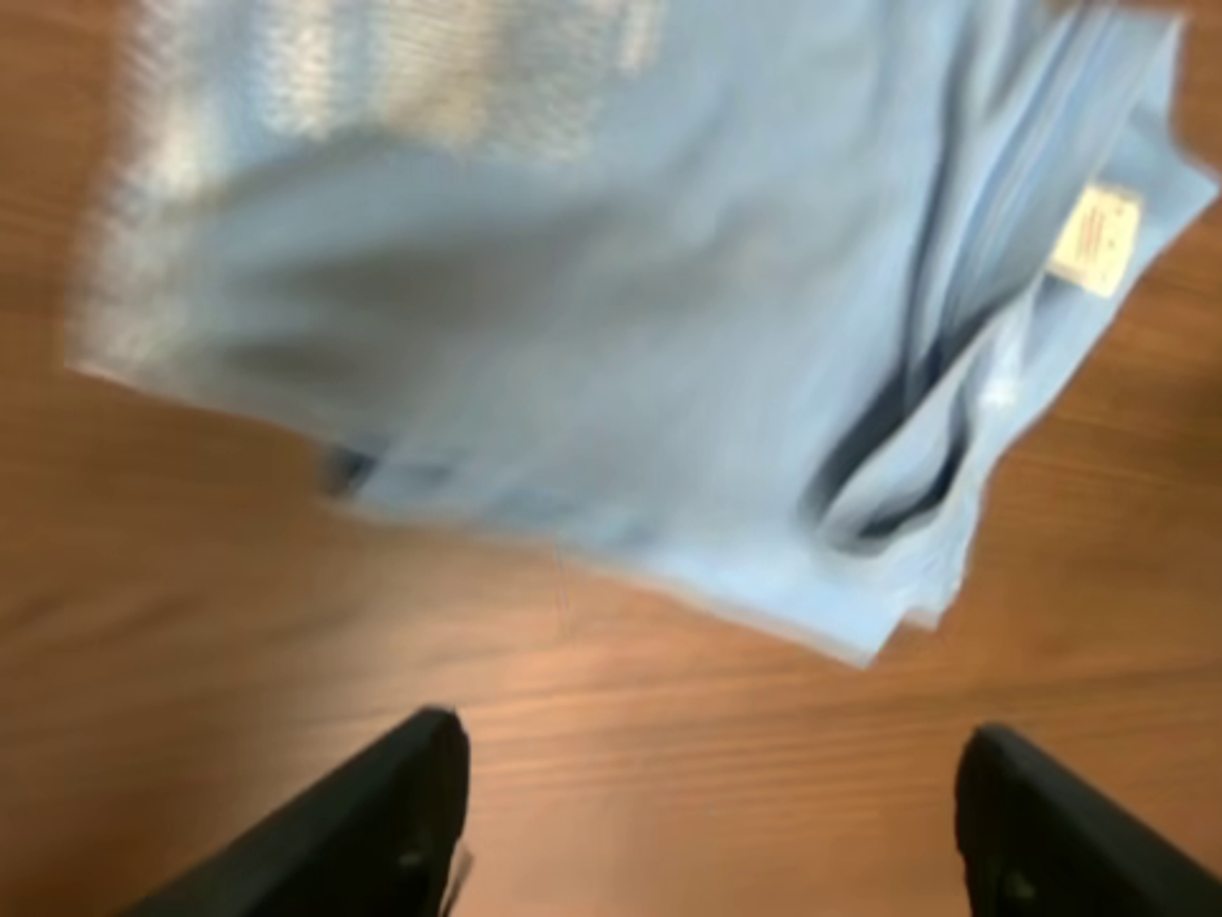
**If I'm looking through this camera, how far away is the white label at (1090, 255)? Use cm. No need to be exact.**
22 centimetres from the camera.

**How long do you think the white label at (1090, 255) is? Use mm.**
Best guess, 29 millimetres.

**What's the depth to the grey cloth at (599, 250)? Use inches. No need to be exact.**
9 inches from the camera.

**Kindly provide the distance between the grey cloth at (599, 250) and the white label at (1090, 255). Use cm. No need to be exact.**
Looks like 13 centimetres.

